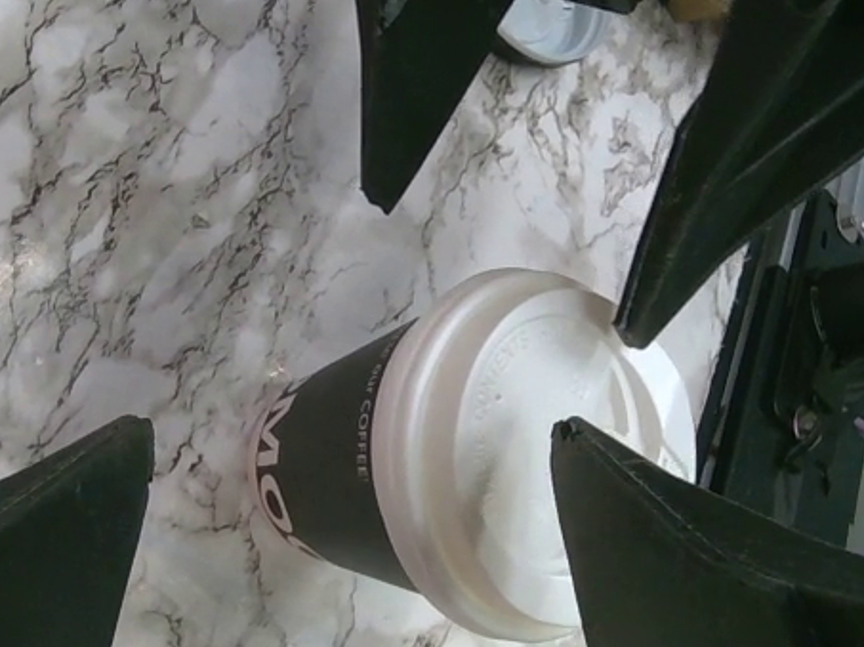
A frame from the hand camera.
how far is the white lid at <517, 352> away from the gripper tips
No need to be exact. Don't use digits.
four centimetres

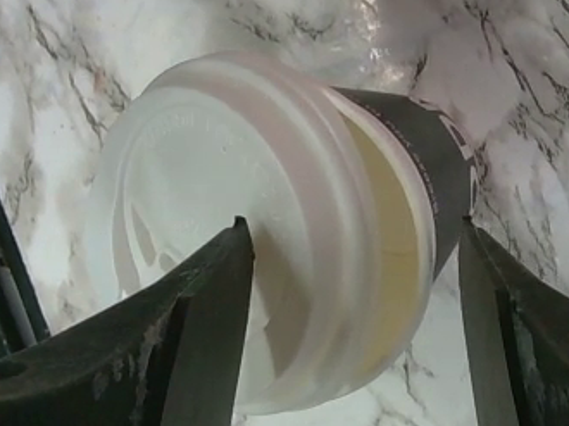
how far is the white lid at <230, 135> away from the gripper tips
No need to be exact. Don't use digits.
four centimetres

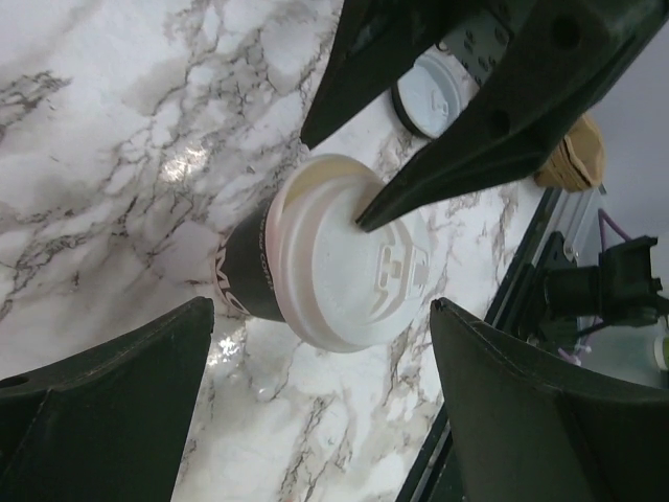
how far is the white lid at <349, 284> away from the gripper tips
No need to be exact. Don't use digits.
three centimetres

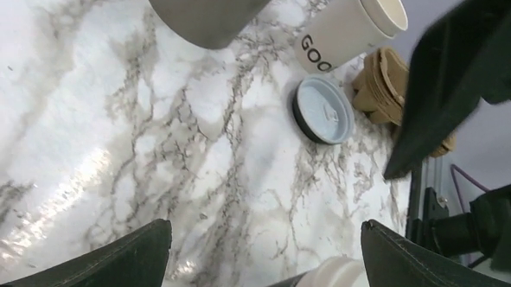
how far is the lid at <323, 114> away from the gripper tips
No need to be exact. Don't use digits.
thirty-one centimetres

